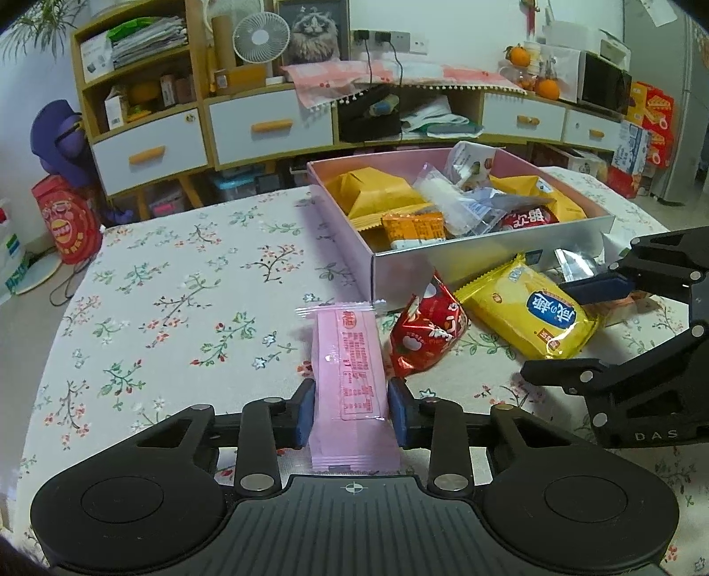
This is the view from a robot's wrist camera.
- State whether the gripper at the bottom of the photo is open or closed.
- Partly open, around a packet
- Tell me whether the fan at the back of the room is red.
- No, the fan is white.
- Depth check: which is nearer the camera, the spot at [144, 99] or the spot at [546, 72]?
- The spot at [144, 99]
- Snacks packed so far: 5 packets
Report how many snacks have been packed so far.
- So far, 5 packets have been packed.
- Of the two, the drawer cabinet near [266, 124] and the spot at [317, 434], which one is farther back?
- The drawer cabinet near [266, 124]
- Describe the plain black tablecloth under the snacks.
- The tablecloth is not plain black; it is white with a pattern of small flowers and leaves.
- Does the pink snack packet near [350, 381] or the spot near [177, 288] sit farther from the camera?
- The spot near [177, 288]
